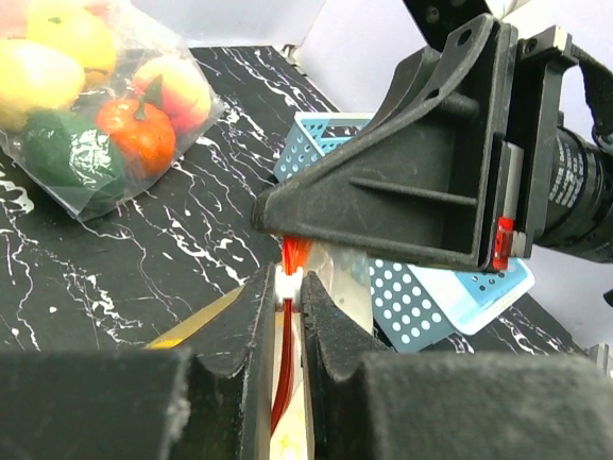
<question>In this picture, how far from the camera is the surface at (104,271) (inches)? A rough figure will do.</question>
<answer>around 13 inches</answer>
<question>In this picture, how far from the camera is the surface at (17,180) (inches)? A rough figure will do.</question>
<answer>around 13 inches</answer>
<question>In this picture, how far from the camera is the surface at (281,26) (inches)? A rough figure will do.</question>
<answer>around 30 inches</answer>
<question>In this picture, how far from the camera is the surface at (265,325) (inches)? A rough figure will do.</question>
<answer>around 4 inches</answer>
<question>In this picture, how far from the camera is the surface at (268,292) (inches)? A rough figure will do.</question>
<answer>around 5 inches</answer>
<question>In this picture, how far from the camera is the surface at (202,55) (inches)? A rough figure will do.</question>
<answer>around 24 inches</answer>
